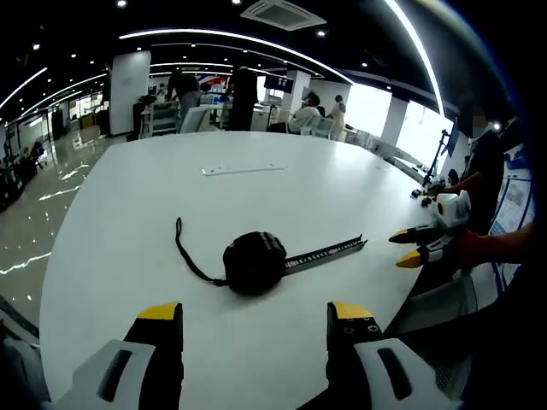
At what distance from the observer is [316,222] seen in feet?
1.370

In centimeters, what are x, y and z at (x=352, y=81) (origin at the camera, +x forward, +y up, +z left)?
(415.1, 447.3, -296.9)

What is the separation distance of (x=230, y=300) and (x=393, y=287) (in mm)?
327

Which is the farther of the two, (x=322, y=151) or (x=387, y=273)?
(x=322, y=151)

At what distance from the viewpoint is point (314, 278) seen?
0.289 m

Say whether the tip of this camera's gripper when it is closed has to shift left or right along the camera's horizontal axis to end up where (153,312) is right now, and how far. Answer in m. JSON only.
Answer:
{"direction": "left", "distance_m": 0.064}

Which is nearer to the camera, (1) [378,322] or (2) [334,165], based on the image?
(1) [378,322]

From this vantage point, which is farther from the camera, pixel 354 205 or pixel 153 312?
pixel 354 205

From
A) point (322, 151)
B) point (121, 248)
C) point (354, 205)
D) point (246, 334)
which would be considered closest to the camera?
point (246, 334)

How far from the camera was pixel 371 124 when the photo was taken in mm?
4191

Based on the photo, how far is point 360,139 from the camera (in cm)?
385.9

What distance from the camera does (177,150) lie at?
66.4cm

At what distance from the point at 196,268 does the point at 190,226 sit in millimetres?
106

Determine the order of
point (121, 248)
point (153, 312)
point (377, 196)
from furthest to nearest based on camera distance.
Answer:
1. point (377, 196)
2. point (121, 248)
3. point (153, 312)

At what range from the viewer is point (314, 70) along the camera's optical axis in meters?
4.631

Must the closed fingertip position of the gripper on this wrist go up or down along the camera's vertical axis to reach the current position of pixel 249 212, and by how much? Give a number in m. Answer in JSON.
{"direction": "up", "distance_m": 0.069}

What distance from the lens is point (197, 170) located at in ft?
1.758

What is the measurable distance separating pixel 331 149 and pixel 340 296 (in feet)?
3.665

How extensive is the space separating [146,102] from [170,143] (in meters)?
3.135

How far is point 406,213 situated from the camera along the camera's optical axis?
1.901ft

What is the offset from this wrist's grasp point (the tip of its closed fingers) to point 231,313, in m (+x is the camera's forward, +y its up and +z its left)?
(0.107, -0.075, 0.047)

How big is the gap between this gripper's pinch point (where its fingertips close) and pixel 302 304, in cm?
16.3

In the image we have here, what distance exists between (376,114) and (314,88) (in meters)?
2.815

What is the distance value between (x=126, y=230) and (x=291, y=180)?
1.616 feet

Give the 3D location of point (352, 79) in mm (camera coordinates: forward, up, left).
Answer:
(4129, 4591, -2991)

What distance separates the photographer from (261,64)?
5.348 metres

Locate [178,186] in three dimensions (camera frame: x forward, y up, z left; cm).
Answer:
(44.5, 8.1, 22.8)
